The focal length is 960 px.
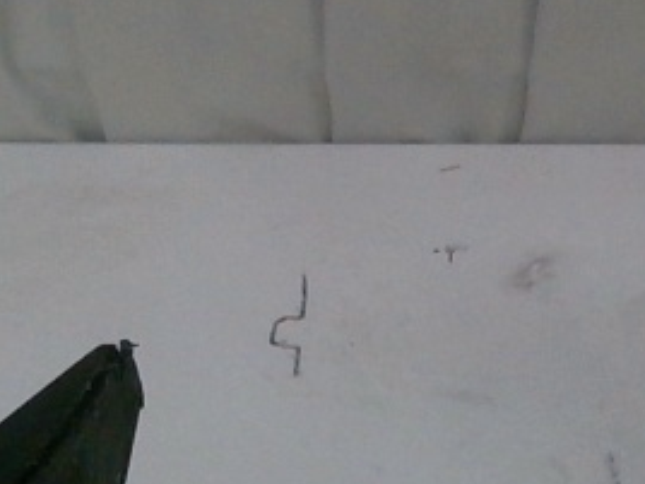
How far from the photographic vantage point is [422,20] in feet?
1.746

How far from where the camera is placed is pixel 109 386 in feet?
0.318

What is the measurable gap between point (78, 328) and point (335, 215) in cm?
15.1

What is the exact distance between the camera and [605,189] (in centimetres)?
56.0

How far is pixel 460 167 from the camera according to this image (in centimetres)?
58.7

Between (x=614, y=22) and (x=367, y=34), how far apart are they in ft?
0.464

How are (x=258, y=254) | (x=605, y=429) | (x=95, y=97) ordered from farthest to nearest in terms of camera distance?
(x=95, y=97), (x=258, y=254), (x=605, y=429)

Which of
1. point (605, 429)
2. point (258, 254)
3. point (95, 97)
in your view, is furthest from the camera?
point (95, 97)

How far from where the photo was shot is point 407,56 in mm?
552

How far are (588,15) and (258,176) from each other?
21.7cm

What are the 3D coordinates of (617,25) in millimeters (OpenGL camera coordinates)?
(168, 123, -524)

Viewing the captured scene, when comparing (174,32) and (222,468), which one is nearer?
(222,468)

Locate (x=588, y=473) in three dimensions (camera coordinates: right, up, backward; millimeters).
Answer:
(110, -94, -398)

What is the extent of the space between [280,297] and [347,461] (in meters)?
0.112

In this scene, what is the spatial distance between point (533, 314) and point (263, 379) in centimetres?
13.6

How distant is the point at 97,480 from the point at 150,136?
0.534 m

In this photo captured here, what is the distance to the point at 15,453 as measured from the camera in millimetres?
85

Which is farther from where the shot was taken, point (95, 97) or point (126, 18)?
point (95, 97)

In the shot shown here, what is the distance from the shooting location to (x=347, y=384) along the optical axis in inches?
17.71

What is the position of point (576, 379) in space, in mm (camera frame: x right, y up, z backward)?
(117, -62, -440)

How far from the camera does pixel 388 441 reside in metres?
0.421

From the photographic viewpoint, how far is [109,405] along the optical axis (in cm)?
9.7
